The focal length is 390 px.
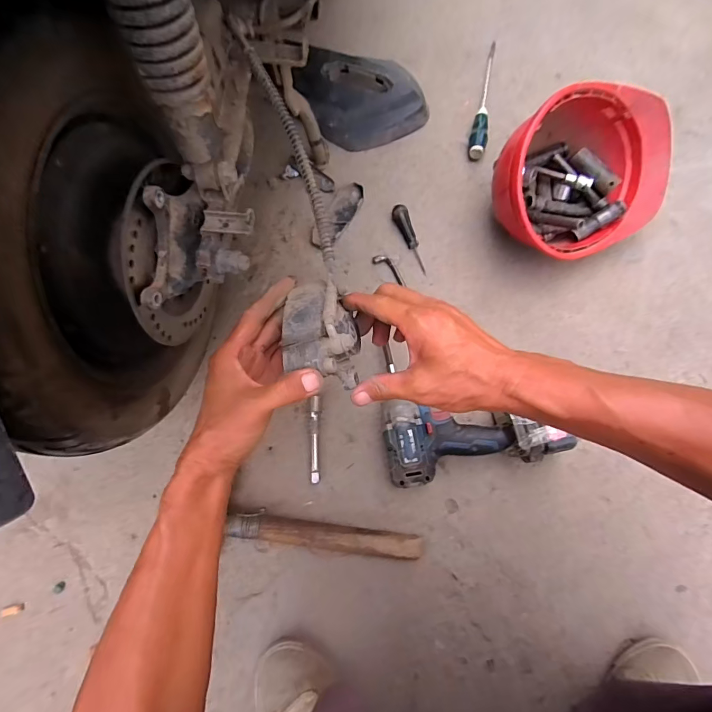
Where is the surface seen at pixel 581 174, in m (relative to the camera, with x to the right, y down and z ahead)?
(0.343, -0.276, 0.596)

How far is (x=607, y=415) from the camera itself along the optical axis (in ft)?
0.859

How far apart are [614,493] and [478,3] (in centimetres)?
95.5

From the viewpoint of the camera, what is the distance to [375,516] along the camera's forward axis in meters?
0.557

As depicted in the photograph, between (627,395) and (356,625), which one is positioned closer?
(627,395)

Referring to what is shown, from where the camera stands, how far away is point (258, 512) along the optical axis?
1.751 ft

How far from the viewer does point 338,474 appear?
1.881 feet

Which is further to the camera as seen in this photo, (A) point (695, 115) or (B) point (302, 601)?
(A) point (695, 115)

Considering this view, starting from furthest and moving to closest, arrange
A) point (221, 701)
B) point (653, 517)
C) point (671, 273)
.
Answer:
point (671, 273) → point (653, 517) → point (221, 701)

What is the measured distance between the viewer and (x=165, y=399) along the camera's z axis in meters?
0.452

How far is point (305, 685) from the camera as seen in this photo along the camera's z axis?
46.9 centimetres

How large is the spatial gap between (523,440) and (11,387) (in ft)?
1.703

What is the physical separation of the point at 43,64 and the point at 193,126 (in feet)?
0.308

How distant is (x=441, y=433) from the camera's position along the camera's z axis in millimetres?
538

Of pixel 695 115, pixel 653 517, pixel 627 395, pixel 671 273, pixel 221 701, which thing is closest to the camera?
pixel 627 395

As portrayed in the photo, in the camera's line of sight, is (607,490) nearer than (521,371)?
No

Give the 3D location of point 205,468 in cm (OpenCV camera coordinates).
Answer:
(-12.5, 9.3, 32.5)

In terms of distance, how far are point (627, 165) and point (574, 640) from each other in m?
0.682

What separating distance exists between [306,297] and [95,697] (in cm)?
31.8

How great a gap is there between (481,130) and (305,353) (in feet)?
1.974

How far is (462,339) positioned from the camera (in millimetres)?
304

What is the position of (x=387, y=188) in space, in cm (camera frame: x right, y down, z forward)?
(5.6, -29.5, 69.0)

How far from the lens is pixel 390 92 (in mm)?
684
